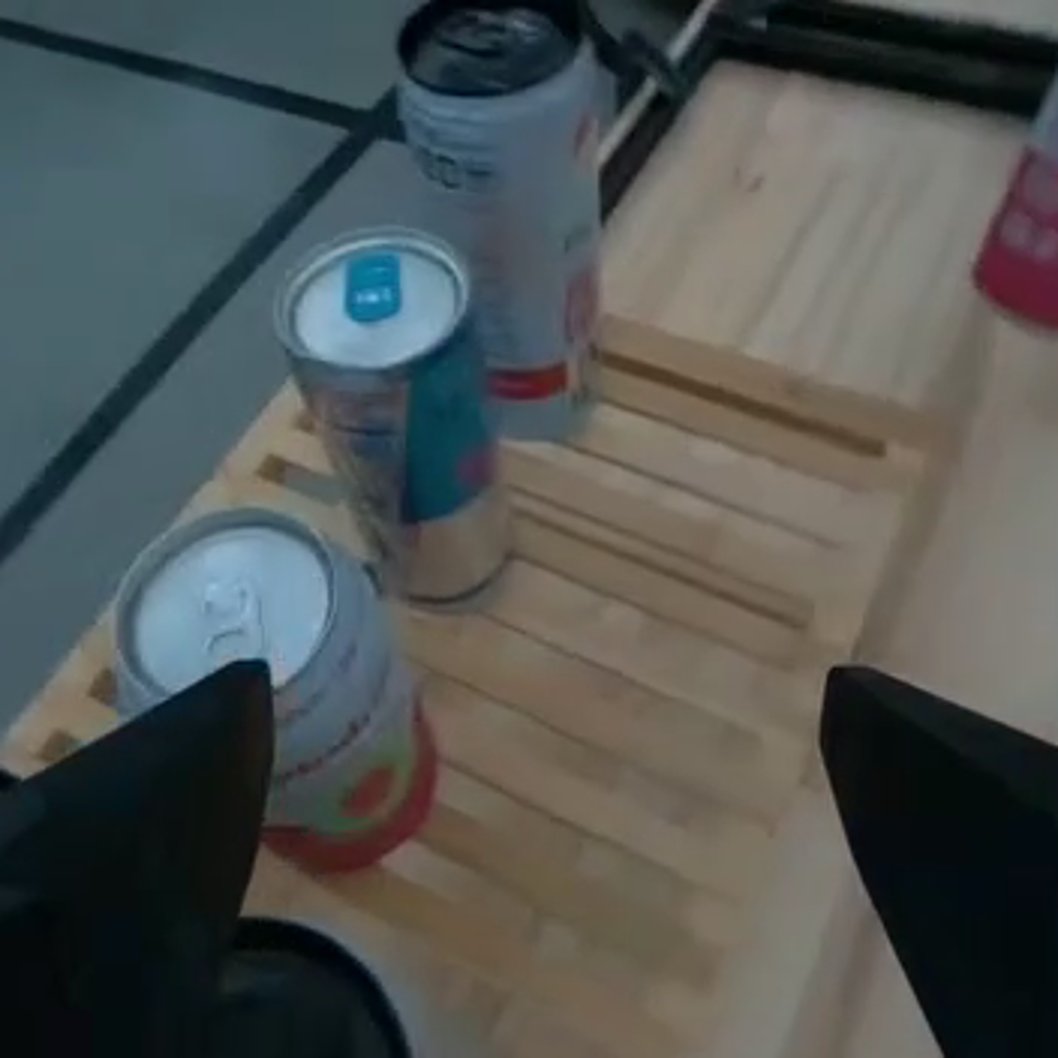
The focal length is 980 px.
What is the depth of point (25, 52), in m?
2.406
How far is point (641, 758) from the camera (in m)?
0.313
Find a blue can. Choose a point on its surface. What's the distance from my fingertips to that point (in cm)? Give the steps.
Where the fingertips would meet: at (574, 719), depth ≈ 11.0 cm
Blue can: at (374, 302), depth ≈ 24.8 cm
Forward = object depth - fingertip depth = 24.8 - 11.0 = 13.8 cm
Right of the fingertips ≈ -3.8 cm
Down from the fingertips ≈ -8.2 cm
Total distance = sqrt(forward^2 + right^2 + down^2) = sqrt(13.8^2 + (-3.8)^2 + (-8.2)^2) = 16.5 cm
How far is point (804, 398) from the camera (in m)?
0.379
